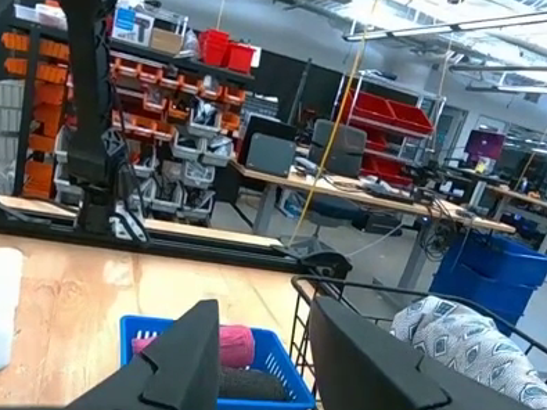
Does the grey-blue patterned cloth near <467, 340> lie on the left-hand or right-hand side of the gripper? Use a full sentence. From the hand's current position, the grey-blue patterned cloth near <467, 340> is to the right.
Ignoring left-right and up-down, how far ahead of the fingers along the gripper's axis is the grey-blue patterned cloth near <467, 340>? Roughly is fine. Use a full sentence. The approach-axis offset between the TCP and the grey-blue patterned cloth near <467, 340> is 22 cm.
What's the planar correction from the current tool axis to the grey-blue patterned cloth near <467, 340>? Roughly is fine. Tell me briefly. Move 19 cm to the right and 15 cm down.
